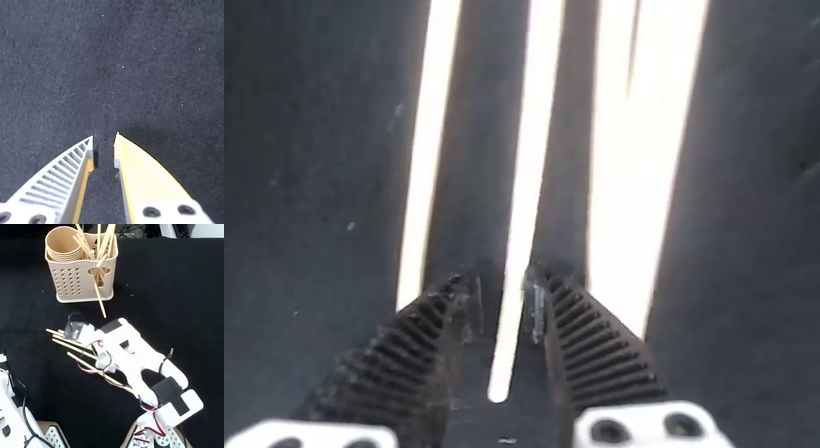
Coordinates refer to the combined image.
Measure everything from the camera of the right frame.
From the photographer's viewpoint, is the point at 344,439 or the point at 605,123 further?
the point at 605,123

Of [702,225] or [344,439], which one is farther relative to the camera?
[702,225]

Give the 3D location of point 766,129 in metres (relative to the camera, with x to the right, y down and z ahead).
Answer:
(0.060, -0.023, 0.113)

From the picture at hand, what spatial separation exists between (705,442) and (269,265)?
125 millimetres

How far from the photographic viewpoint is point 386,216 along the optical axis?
0.13 meters

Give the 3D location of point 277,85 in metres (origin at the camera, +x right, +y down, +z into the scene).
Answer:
(-0.061, -0.034, 0.114)

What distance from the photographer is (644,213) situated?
12.6 cm

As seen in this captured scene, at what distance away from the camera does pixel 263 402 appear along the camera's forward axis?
6.52 inches

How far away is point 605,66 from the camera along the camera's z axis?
109mm

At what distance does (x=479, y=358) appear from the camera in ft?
0.50

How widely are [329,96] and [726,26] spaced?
9.6 cm

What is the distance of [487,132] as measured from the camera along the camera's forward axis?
117 millimetres

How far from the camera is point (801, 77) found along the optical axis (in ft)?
0.35

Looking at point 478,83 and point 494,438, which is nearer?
point 478,83

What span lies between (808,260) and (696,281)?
30mm

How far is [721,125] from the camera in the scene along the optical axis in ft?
0.37
